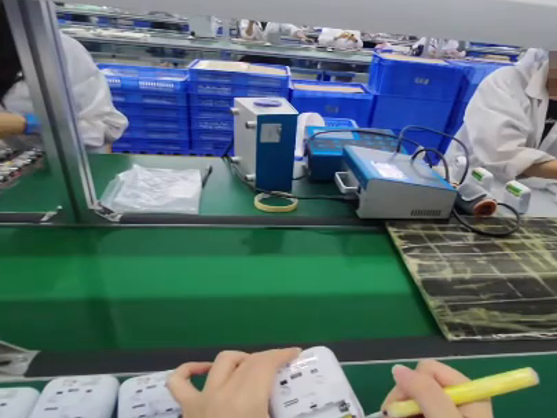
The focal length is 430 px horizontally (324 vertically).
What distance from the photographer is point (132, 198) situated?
862mm

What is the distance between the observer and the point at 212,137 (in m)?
3.003

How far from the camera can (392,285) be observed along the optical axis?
68.7 cm

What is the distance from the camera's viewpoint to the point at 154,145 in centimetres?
314.2

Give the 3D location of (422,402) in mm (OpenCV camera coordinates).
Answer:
(97, 169, 288)

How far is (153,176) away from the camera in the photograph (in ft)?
3.145

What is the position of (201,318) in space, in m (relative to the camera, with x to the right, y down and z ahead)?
(-0.143, 0.279, 0.890)

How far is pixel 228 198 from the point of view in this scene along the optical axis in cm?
92.6

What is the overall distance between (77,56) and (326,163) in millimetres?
686

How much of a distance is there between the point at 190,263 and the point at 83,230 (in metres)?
0.203

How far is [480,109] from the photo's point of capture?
1067 millimetres

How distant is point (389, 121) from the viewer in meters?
2.770

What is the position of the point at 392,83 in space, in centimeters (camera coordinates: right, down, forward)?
(72.9, -105.2, 261.2)

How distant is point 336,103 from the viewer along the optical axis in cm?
263.6
